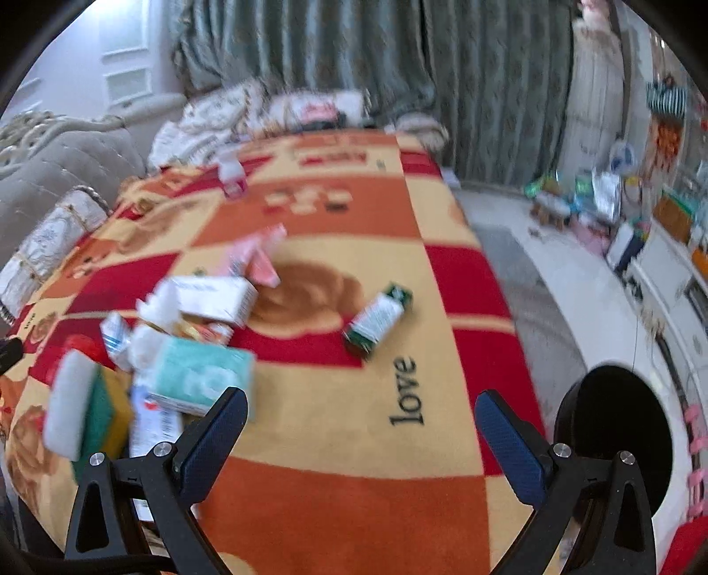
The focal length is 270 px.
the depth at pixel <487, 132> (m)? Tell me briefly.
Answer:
1.51 metres, roughly.
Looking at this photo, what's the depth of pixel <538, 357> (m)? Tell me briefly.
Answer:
Roughly 0.75 metres from the viewpoint.
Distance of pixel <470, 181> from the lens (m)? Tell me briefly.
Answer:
1.82 metres, roughly.
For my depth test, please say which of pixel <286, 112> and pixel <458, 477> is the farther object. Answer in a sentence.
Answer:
Pixel <286, 112> is deeper.
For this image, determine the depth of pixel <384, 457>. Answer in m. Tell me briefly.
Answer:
0.16 metres from the camera.
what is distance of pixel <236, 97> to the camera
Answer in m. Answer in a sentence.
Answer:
Its depth is about 1.28 metres.
